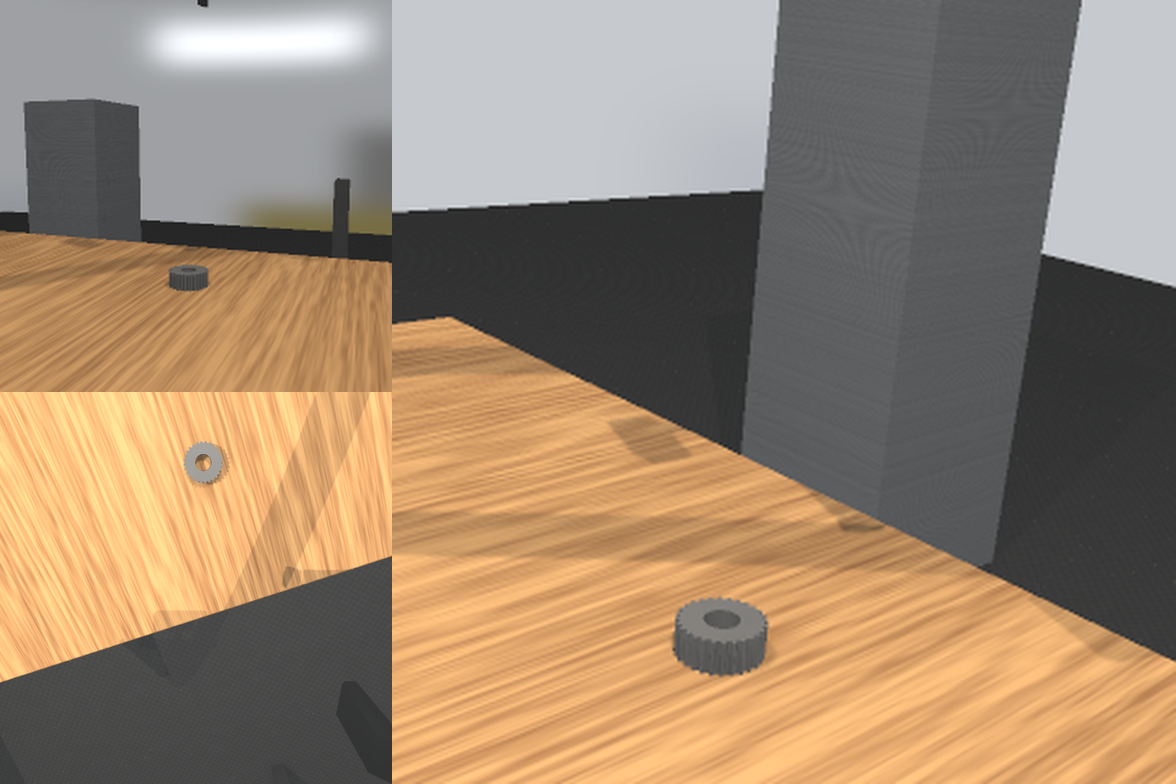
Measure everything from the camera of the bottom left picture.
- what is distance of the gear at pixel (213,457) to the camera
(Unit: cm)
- around 35 centimeters
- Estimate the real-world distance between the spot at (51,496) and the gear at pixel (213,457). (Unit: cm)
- around 18 centimeters
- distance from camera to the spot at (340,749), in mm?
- around 1461 millimeters
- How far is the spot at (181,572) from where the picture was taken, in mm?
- around 407 millimeters
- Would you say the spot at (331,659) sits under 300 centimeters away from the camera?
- yes
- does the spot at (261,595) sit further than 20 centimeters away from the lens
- yes
